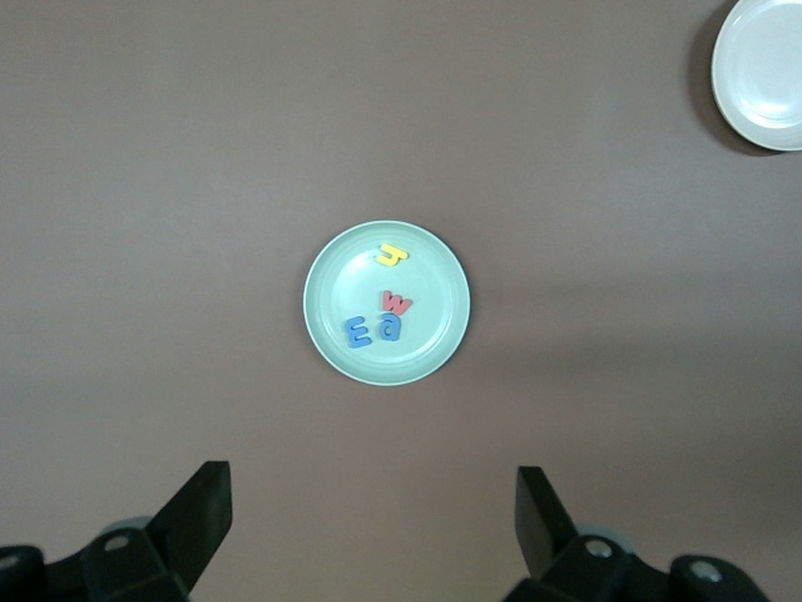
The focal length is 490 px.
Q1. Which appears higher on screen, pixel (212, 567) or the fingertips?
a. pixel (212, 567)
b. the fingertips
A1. b.

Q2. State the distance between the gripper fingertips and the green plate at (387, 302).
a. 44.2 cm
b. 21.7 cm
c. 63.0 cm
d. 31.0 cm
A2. a.

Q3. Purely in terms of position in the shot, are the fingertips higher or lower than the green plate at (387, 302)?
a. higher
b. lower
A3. b.

